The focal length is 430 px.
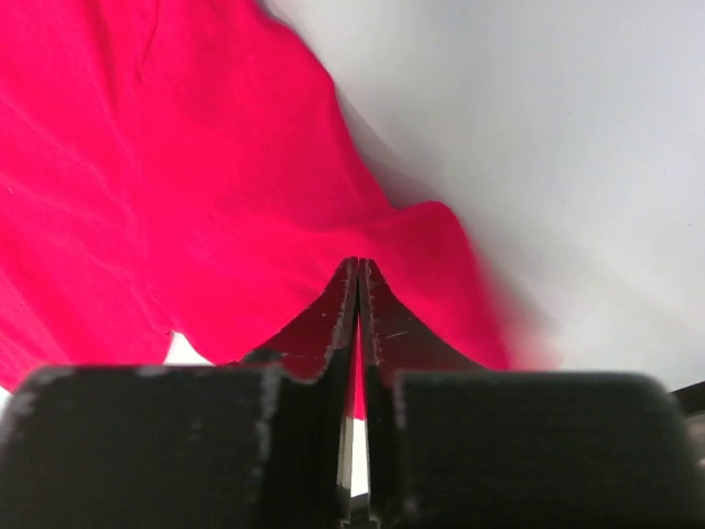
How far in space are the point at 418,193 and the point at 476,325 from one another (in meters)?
0.06

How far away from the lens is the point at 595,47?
11.3 cm

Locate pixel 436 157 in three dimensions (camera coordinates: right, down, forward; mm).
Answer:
(25, -26, 143)

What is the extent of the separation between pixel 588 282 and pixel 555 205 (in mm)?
33

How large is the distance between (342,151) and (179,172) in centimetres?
8.2

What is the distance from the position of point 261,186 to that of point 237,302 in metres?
0.07

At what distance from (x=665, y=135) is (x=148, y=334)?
0.29 meters

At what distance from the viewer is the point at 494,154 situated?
13.6 centimetres

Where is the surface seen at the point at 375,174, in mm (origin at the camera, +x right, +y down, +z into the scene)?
(6, -22, 156)

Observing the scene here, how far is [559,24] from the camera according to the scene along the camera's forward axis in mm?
113

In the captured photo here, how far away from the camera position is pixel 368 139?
150 millimetres

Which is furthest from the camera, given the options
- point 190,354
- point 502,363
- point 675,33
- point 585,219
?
point 190,354

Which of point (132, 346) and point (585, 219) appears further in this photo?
point (132, 346)

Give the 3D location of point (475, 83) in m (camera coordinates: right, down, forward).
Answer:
(0.034, -0.044, 0.128)

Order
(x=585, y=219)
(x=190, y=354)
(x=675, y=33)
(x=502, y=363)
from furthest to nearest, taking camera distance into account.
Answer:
(x=190, y=354) > (x=502, y=363) > (x=585, y=219) > (x=675, y=33)

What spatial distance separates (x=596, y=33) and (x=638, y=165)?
0.04m

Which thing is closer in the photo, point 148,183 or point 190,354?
point 148,183

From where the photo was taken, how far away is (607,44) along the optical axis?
0.367ft

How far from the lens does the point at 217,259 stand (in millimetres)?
207

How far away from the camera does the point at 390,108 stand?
142mm

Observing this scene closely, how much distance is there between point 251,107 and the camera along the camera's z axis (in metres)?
0.16

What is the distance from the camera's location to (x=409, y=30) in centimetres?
12.8

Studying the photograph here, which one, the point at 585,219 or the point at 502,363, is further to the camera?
the point at 502,363
